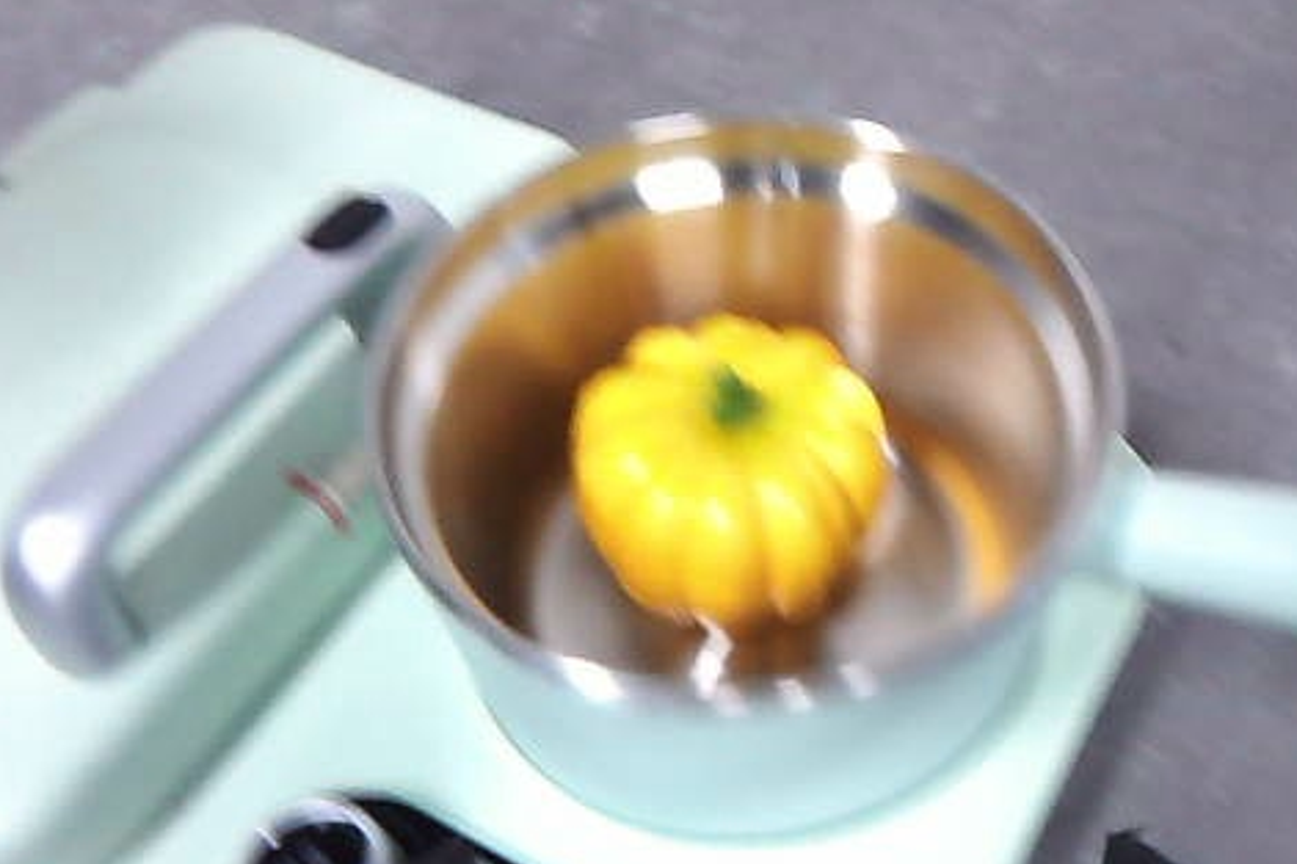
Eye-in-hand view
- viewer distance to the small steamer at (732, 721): 23.0 cm
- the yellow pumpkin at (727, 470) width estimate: 7.7 cm
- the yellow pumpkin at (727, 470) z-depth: 29.0 cm
